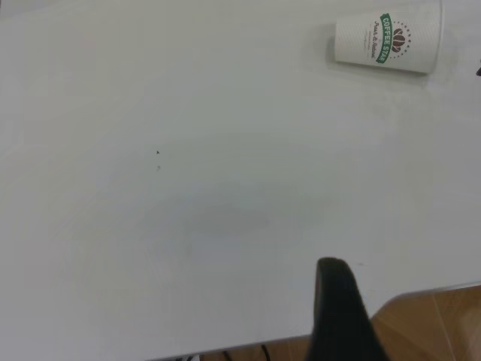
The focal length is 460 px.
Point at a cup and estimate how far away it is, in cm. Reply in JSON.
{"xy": [400, 37], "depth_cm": 53.3}
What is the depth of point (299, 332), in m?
0.45
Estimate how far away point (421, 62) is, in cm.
55.1
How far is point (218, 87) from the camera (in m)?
0.59
